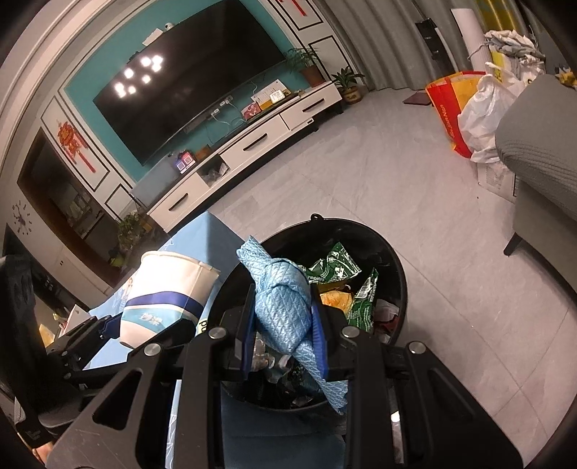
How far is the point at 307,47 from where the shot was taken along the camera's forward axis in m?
1.581

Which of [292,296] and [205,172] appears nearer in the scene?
[292,296]

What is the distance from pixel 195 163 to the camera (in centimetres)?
168.0

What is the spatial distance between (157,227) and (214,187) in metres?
0.653

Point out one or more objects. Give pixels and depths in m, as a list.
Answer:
- black bin [393, 260]: 0.177 m
- crumpled blue cloth [285, 303]: 0.094 m

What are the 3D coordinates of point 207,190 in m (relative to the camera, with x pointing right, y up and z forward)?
(-0.653, 0.369, 1.767)

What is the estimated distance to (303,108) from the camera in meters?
1.656

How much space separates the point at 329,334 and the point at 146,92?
86.55 inches

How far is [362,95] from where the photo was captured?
6.238ft

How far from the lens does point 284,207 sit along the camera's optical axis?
119.2 centimetres

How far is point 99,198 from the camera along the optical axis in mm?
1682

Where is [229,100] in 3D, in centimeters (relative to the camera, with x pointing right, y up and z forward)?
(-49.9, 119.7, 168.9)

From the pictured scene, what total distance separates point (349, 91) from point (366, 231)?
7.134 feet

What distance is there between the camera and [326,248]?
0.929ft

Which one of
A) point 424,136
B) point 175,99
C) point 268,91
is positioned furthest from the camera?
point 268,91

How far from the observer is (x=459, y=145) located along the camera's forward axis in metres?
0.684

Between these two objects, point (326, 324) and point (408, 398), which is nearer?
point (408, 398)

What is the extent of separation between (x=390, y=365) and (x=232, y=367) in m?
0.054
